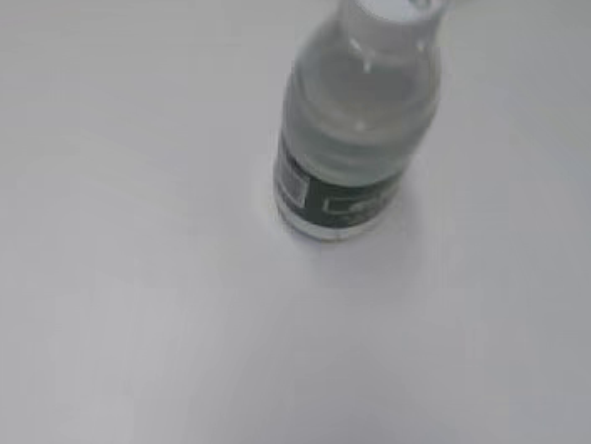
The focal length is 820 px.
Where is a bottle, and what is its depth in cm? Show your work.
Location: (360, 99)
Opposite edges: (287, 90), (433, 110)
Span in pixels = √((433 − 287)² + (110 − 90)²) = 147 px
Actual span ≈ 5.4 cm
Depth = focal length × actual span / span in pixels = 820 × 5.4 / 147 = 30.1 cm
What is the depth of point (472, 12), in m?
0.433
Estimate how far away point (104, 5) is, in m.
0.445
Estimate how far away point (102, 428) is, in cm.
40.1
